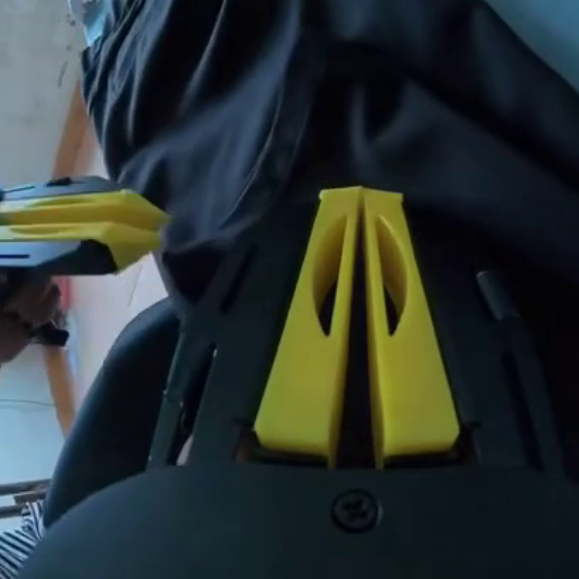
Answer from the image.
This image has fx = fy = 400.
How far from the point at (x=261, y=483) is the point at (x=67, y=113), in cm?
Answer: Straight line: 379.4 cm.
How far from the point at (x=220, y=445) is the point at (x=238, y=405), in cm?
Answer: Straight line: 0.8 cm.
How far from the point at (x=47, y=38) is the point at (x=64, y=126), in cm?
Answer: Straight line: 77.9 cm.
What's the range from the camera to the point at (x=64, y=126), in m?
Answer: Roughly 3.042 m.
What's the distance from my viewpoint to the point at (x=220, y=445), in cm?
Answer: 6.6 cm, roughly.
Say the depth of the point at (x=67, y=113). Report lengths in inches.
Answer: Its depth is about 117.1 in.
